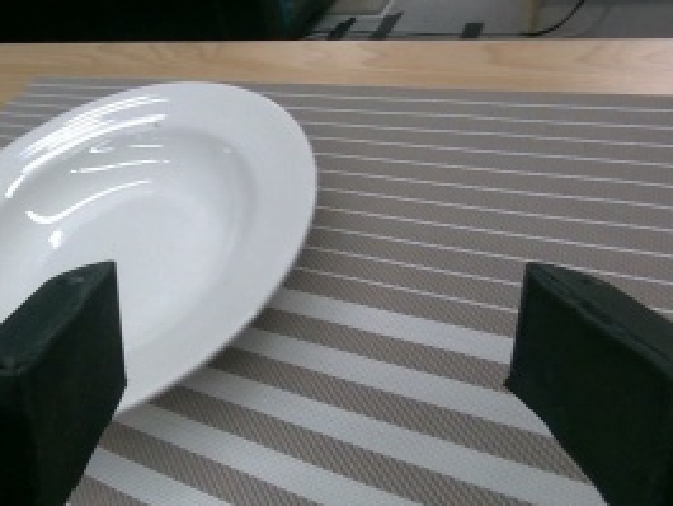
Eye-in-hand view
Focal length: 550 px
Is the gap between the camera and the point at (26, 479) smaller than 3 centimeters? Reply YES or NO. NO.
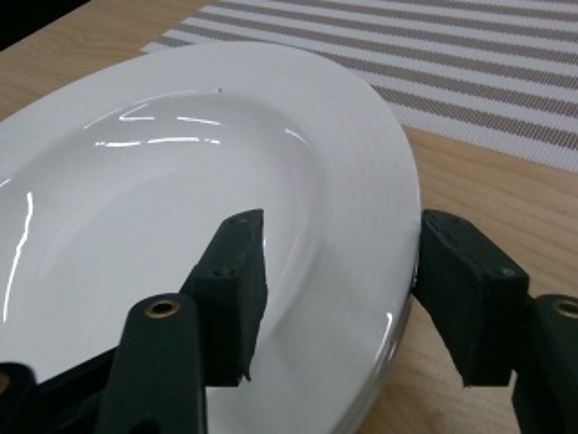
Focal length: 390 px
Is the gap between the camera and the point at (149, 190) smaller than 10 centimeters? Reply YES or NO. NO.
